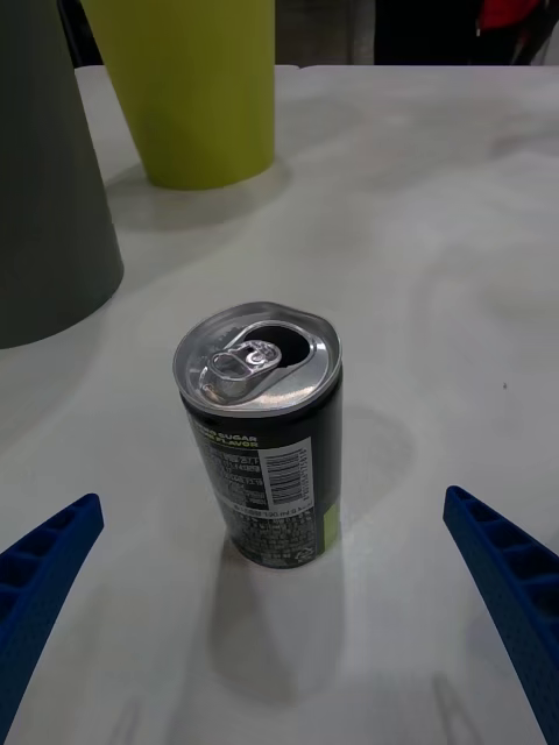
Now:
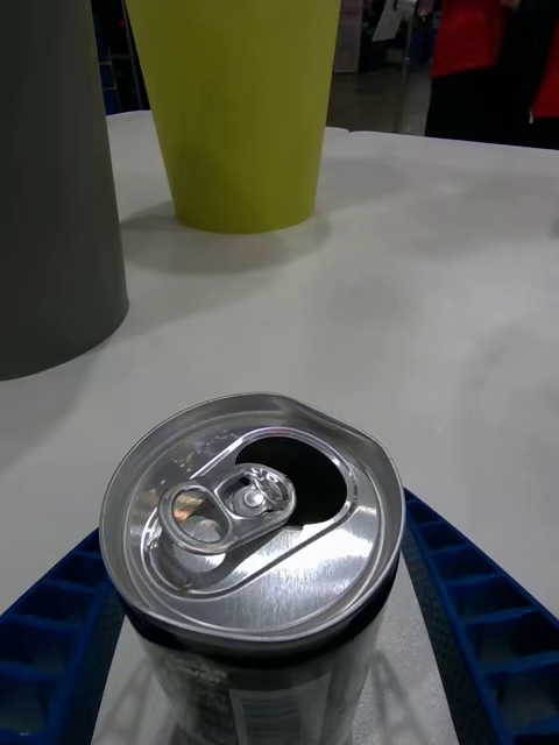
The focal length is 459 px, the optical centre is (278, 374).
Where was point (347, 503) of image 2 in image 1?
[310, 352]
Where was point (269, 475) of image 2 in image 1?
[264, 345]
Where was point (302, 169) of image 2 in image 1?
[258, 120]
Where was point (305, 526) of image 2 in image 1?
[288, 366]
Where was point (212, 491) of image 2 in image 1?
[234, 354]
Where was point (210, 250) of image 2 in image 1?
[185, 208]
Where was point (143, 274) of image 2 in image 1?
[129, 237]
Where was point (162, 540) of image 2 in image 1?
[209, 385]
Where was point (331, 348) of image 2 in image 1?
[303, 281]
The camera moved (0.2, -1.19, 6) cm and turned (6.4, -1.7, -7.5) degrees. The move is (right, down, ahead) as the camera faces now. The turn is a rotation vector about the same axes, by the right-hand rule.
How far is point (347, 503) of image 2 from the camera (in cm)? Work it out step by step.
In image 1: (310, 352)
Lens distortion: small
Without the rotation = (310, 352) rotated by (-6.4, 1.7, 7.5) degrees = (323, 408)
Parallax in y = 408 − 503 = -95 px
Pixels from centre = 408 − 374 = 34 px
Depth = (focal length × move down − pixels from centre × move ahead) ÷ parallax = (459 × (-1.19) − 34 × 6) ÷ (-95) = (-546.21 − 204) ÷ (-95) = -750.21 ÷ (-95) = 7.9 cm
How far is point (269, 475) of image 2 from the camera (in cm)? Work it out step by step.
In image 1: (264, 345)
Lens distortion: small
Without the rotation = (264, 345) rotated by (-6.4, 1.7, 7.5) degrees = (278, 395)
Parallax in y = 395 − 475 = -80 px
Pixels from centre = 395 − 374 = 21 px
Depth = (focal length × move down − pixels from centre × move ahead) ÷ parallax = (459 × (-1.19) − 21 × 6) ÷ (-80) = (-546.21 − 126) ÷ (-80) = -672.21 ÷ (-80) = 8.4 cm
